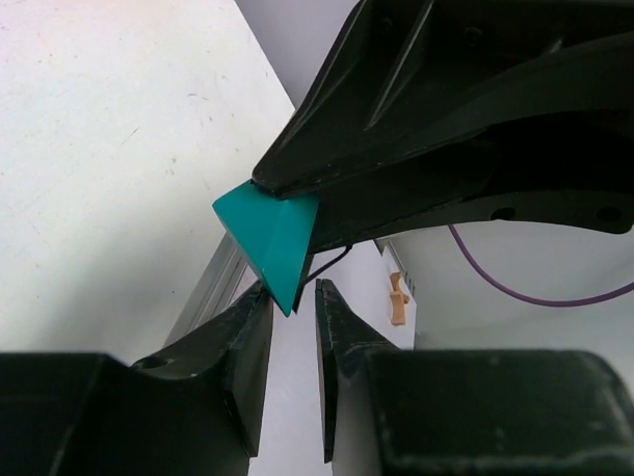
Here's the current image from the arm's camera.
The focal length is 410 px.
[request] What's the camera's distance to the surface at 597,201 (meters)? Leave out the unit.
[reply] 0.14
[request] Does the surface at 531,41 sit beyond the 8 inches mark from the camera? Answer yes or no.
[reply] No.
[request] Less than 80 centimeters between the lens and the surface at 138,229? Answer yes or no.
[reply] Yes.
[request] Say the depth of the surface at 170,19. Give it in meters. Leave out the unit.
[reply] 0.49
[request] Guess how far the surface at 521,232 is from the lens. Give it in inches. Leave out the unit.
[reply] 34
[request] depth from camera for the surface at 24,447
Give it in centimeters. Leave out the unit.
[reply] 3
